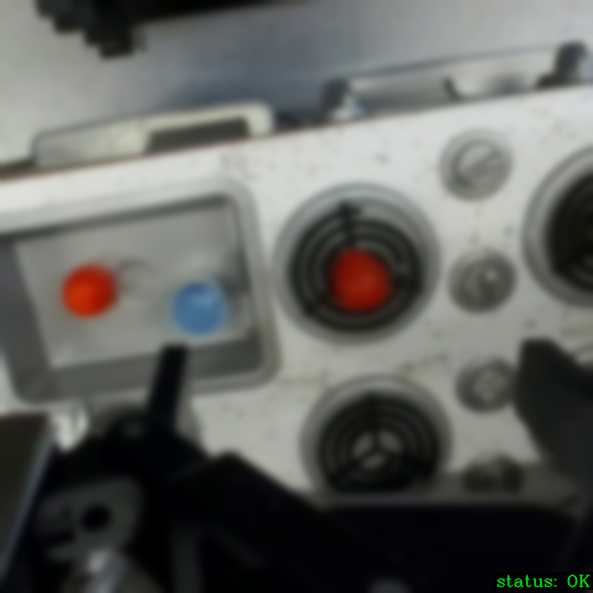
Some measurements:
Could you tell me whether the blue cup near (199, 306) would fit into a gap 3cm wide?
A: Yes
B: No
B

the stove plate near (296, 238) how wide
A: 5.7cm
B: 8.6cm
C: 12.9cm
C

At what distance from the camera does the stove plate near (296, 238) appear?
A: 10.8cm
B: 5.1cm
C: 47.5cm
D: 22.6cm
C

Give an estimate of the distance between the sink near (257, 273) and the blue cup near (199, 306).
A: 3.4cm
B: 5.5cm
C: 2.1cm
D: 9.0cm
B

